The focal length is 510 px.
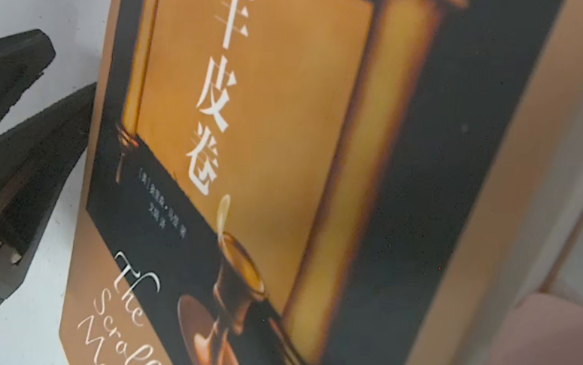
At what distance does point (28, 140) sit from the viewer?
0.156 meters

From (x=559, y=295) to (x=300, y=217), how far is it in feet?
0.150

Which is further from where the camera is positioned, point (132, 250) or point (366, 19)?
point (132, 250)

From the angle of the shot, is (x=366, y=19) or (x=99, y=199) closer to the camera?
(x=366, y=19)

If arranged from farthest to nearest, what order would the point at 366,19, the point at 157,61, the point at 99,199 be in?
the point at 99,199
the point at 157,61
the point at 366,19

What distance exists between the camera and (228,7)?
112mm

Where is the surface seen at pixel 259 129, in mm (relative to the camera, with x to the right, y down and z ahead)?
(-7, -11, 110)

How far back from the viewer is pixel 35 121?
0.160 m

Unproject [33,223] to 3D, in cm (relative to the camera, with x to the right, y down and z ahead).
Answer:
(-9.5, 1.5, 17.4)

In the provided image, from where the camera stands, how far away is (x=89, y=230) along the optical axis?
0.169 meters

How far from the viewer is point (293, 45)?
10.0 centimetres

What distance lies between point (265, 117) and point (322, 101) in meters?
0.016

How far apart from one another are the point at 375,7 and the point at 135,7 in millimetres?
84

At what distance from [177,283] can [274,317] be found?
3.5 cm

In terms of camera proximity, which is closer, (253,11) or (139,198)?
(253,11)

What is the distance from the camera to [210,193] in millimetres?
124

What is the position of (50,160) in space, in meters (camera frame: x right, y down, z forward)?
(-0.087, -0.007, 0.169)

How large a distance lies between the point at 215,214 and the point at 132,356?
61 mm

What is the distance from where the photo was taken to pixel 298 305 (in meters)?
0.107

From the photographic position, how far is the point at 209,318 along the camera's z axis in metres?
0.127

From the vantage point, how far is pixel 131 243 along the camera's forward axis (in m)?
0.151

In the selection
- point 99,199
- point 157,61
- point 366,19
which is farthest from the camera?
point 99,199

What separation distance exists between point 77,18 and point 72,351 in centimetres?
12.2
